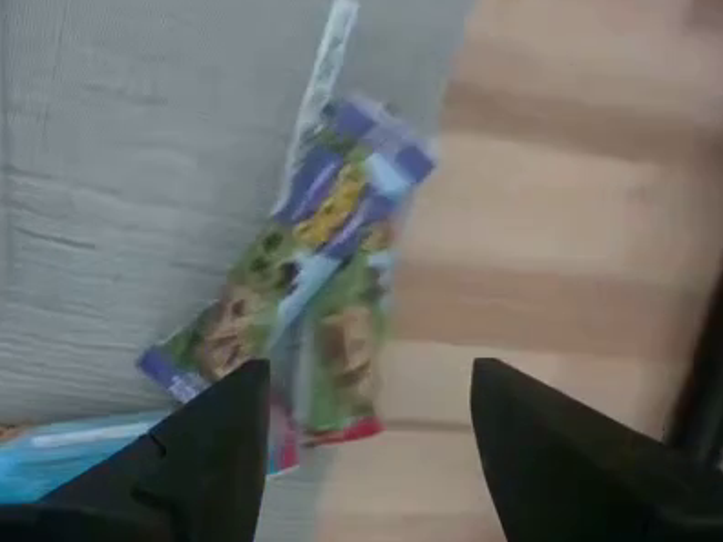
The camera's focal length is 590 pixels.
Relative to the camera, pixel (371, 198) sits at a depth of 21.7 centimetres.
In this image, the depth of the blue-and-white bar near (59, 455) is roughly 23.5 centimetres.
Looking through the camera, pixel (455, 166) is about 26.0 centimetres away.
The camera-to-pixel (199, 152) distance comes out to 22.9 centimetres.
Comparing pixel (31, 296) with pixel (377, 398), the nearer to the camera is pixel (31, 296).
